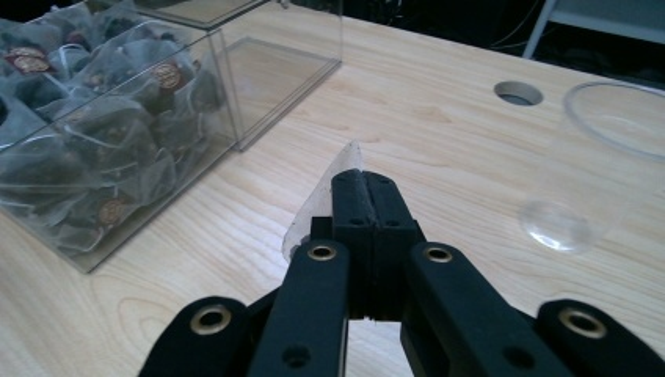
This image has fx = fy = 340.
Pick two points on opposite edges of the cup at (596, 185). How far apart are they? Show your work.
Physical size ≈ 10.6 cm
Edges: (570, 252), (635, 87)
Apparent size = √((635 - 570)² + (252 - 87)²) = 177 px
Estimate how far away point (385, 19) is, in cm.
166.4
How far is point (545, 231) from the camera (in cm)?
23.0
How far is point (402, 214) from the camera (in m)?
0.09
